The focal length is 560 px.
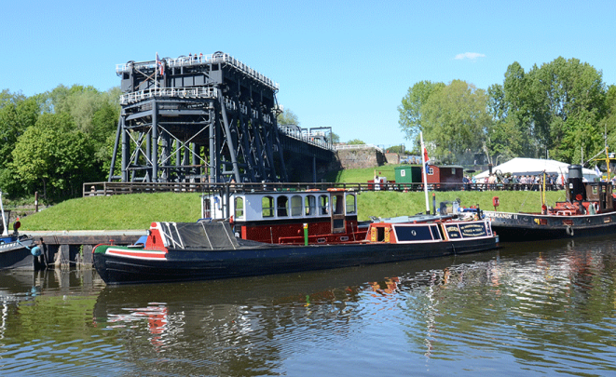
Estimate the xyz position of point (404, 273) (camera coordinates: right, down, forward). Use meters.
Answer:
(4.36, 3.82, 25.81)

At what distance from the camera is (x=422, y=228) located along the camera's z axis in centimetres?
3026

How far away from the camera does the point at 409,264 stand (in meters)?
28.4

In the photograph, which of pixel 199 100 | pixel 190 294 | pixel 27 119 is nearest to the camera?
pixel 190 294

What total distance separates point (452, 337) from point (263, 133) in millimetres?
55870

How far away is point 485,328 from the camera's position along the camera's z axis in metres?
15.7

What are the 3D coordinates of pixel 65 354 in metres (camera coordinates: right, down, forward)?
(-5.88, 4.02, 13.54)

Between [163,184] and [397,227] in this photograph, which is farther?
[163,184]

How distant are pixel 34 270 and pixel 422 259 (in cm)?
1995

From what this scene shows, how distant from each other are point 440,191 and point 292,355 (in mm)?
42268

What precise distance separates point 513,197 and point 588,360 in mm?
42198

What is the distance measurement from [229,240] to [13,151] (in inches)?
2143

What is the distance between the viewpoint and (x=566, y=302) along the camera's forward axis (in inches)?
746

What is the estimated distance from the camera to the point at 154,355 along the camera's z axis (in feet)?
44.3

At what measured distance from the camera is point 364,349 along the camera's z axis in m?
13.9

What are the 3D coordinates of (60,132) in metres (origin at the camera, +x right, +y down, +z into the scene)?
(-30.71, -6.91, 67.87)

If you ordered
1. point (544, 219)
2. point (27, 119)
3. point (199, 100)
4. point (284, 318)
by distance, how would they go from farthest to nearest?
point (27, 119)
point (199, 100)
point (544, 219)
point (284, 318)

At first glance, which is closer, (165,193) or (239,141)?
(165,193)

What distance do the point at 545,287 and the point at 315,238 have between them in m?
10.8

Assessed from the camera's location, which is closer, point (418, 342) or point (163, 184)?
point (418, 342)

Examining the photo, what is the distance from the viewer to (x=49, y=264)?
29065 mm

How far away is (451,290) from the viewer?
838 inches

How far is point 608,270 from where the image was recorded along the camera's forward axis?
25647 mm
